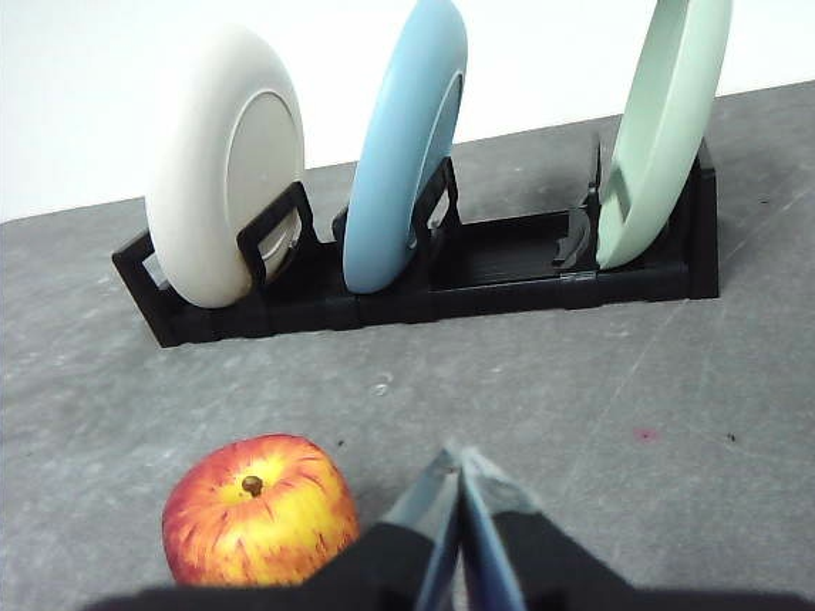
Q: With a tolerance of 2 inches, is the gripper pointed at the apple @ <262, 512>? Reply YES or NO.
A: NO.
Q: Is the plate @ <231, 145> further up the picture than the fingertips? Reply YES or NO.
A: YES.
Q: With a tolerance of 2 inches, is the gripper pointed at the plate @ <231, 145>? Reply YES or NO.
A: NO.
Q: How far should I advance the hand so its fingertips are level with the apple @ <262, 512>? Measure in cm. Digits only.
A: 7.2
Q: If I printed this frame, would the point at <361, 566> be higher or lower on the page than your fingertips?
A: Lower.
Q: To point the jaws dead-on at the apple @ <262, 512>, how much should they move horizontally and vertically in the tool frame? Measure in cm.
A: left: 6.9; down: 6.5
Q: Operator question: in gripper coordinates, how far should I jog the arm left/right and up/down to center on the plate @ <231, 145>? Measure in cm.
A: left: 14.3; up: 4.0
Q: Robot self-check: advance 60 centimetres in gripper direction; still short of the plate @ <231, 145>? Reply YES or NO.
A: NO.
